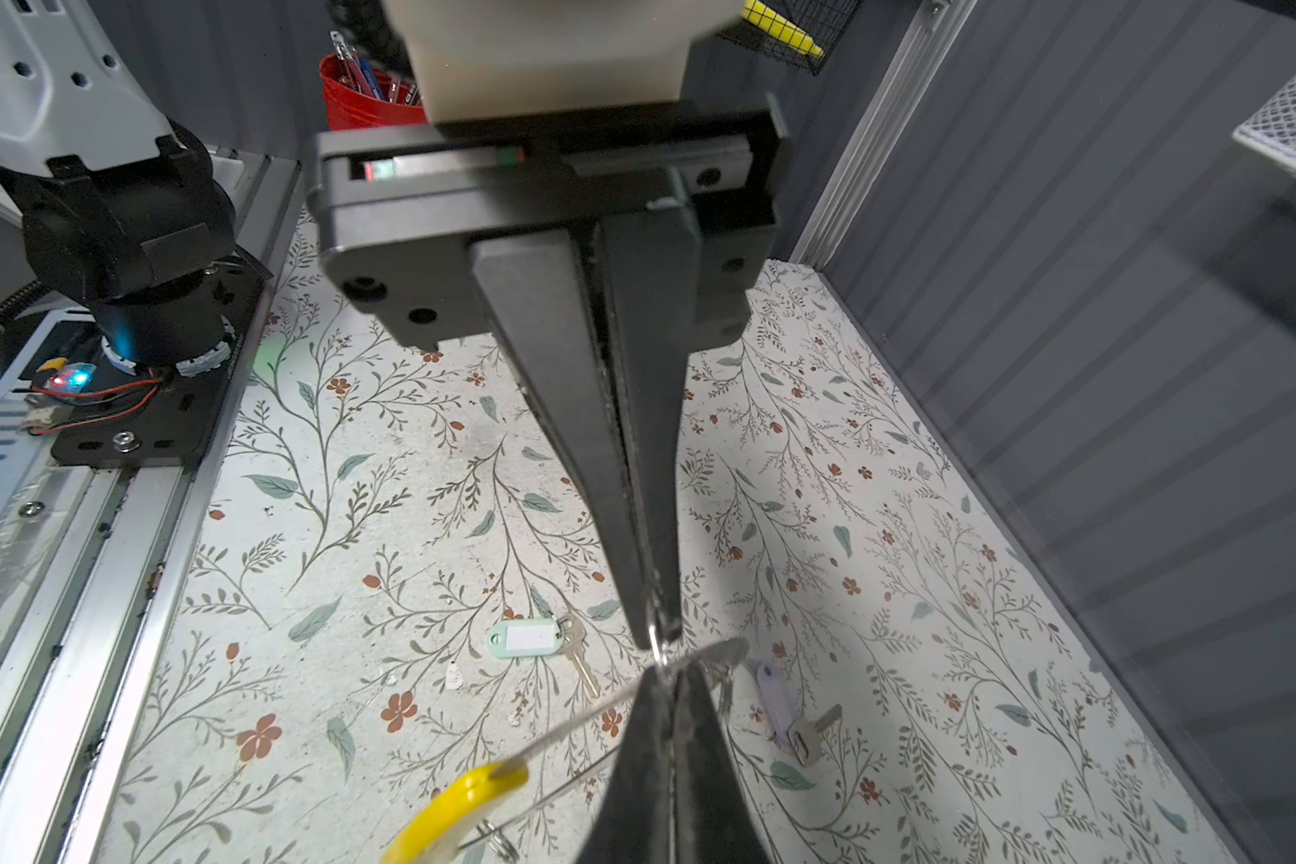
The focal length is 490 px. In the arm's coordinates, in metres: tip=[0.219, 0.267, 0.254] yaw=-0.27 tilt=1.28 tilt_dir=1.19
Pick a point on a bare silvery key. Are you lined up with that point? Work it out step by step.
Bare silvery key: pixel (572, 628)
Spot straight below the gripper: (512, 857)
Offset right in the picture ≈ 0.015 m
Offset up in the picture ≈ 0.114 m
Picture right, in the arm's axes = (cos(yaw), sin(yaw)) = (cos(-0.27), sin(-0.27)) = (0.964, -0.267)
Picture up, in the arm's axes = (-sin(yaw), cos(yaw)) = (0.267, 0.964)
Move = offset right × picture right + offset up × picture up = 0.015 × (0.964, -0.267) + 0.114 × (0.267, 0.964) = (0.045, 0.106) m
Goal = tip + move = (0.219, 0.267) + (0.045, 0.106) = (0.264, 0.373) m
Length of the move = √(0.045² + 0.106²) = 0.115 m
Lined up (within 0.02 m)? 0.115 ≥ 0.02, so no
